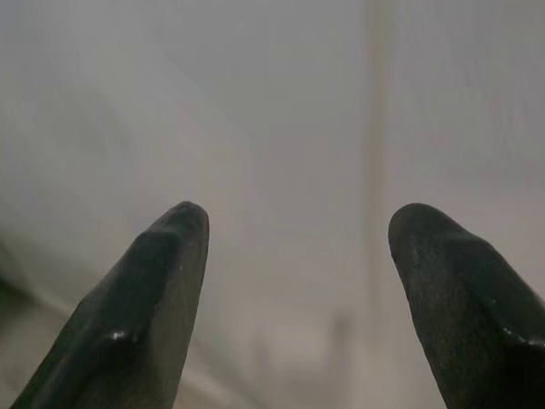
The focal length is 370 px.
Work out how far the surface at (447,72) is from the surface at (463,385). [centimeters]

10.2 cm.

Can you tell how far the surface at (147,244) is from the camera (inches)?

2.8 in.

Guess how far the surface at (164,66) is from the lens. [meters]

0.186 m.

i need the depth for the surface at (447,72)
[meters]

0.126 m.

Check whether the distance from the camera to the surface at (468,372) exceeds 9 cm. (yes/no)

No.

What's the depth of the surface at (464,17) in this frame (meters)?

0.112 m.

